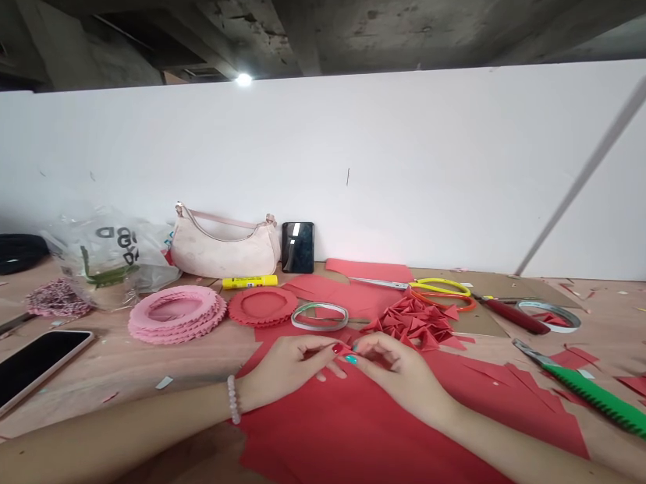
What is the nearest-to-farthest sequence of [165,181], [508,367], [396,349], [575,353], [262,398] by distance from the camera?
1. [262,398]
2. [396,349]
3. [508,367]
4. [575,353]
5. [165,181]

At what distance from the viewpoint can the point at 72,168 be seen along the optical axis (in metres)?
0.561

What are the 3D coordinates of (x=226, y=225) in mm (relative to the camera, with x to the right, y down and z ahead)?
(-243, -54, 591)

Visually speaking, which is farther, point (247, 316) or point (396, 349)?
point (247, 316)

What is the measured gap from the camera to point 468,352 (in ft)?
1.236

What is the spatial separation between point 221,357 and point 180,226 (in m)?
0.349

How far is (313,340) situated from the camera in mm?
284

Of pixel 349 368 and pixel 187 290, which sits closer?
pixel 349 368

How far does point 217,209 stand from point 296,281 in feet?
1.013

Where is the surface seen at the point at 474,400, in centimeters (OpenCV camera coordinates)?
(17.7, 25.0, 30.3)

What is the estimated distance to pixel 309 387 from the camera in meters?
0.284

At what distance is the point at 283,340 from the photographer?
0.908 feet

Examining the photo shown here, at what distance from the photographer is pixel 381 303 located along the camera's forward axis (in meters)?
0.475

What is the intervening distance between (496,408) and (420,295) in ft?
0.741

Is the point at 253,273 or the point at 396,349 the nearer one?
the point at 396,349

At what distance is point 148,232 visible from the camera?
18.06 inches

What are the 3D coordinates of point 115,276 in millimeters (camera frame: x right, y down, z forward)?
(-351, 77, 376)

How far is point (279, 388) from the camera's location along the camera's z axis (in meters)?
0.241

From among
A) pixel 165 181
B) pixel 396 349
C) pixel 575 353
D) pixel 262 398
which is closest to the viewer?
pixel 262 398

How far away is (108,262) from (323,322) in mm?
396

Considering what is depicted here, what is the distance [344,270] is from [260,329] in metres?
0.272

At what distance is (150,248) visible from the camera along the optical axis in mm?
462

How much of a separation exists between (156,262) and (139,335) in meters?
0.205
